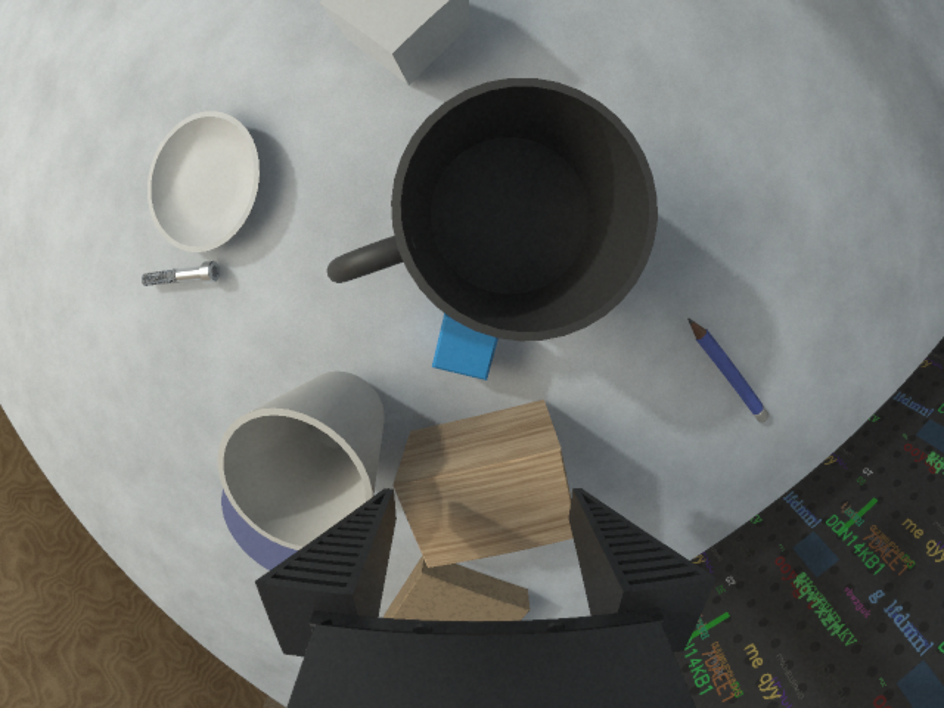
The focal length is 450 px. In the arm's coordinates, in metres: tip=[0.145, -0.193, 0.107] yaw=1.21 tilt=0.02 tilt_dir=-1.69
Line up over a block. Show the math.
Block: pixel (486, 486)
Where the gripper would land: (483, 481)
Gap right in the picture ≈ 0.001 m
Gap up in the picture ≈ -0.003 m
Picture right, in the arm's axes = (cos(yaw), sin(yaw)) = (cos(1.21), sin(1.21)) = (0.353, 0.936)
Picture up, in the arm's axes = (-sin(yaw), cos(yaw)) = (-0.936, 0.353)
Move = gap right × picture right + gap up × picture up = 0.001 × (0.353, 0.936) + (-0.003) × (-0.936, 0.353) = (0.003, 0.000) m
New position = tip + move = (0.145, -0.193) + (0.003, 0.000) = (0.148, -0.193) m
Length of the move = √(0.003² + 0.000²) = 0.003 m
Lined up to begin with (within 0.02 m)? 0.003 < 0.02, so yes
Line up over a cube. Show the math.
Cube: pixel (463, 350)
Where the gripper would land: (483, 481)
Gap right in the picture ≈ -0.010 m
Gap up in the picture ≈ 0.051 m
Picture right, in the arm's axes = (cos(yaw), sin(yaw)) = (cos(1.21), sin(1.21)) = (0.353, 0.936)
Picture up, in the arm's axes = (-sin(yaw), cos(yaw)) = (-0.936, 0.353)
Move = gap right × picture right + gap up × picture up = -0.010 × (0.353, 0.936) + 0.051 × (-0.936, 0.353) = (-0.051, 0.009) m
New position = tip + move = (0.145, -0.193) + (-0.051, 0.009) = (0.094, -0.184) m
Length of the move = √((-0.051)² + 0.009²) = 0.052 m
Lined up to begin with (within 0.02 m)? 0.052 ≥ 0.02, so no
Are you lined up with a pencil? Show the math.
Pencil: pixel (729, 370)
Where the gripper would land: (483, 481)
Gap right in the picture ≈ 0.139 m
Gap up in the picture ≈ 0.036 m
Picture right, in the arm's axes = (cos(yaw), sin(yaw)) = (cos(1.21), sin(1.21)) = (0.353, 0.936)
Picture up, in the arm's axes = (-sin(yaw), cos(yaw)) = (-0.936, 0.353)
Move = gap right × picture right + gap up × picture up = 0.139 × (0.353, 0.936) + 0.036 × (-0.936, 0.353) = (0.015, 0.143) m
New position = tip + move = (0.145, -0.193) + (0.015, 0.143) = (0.160, -0.050) m
Length of the move = √(0.015² + 0.143²) = 0.144 m
Lined up (within 0.02 m)? 0.144 ≥ 0.02, so no
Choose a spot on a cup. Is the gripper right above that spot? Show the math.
Cup: pixel (301, 460)
Where the gripper would land: (483, 481)
Gap right in the picture ≈ -0.097 m
Gap up in the picture ≈ -0.012 m, ignoring height (the point only appears above the landing spot because of the viewpoint)
Picture right, in the arm's axes = (cos(yaw), sin(yaw)) = (cos(1.21), sin(1.21)) = (0.353, 0.936)
Picture up, in the arm's axes = (-sin(yaw), cos(yaw)) = (-0.936, 0.353)
Move = gap right × picture right + gap up × picture up = -0.097 × (0.353, 0.936) + (-0.012) × (-0.936, 0.353) = (-0.023, -0.095) m
New position = tip + move = (0.145, -0.193) + (-0.023, -0.095) = (0.122, -0.288) m
Length of the move = √((-0.023)² + (-0.095)²) = 0.098 m
Lined up (within 0.02 m)? 0.098 ≥ 0.02, so no
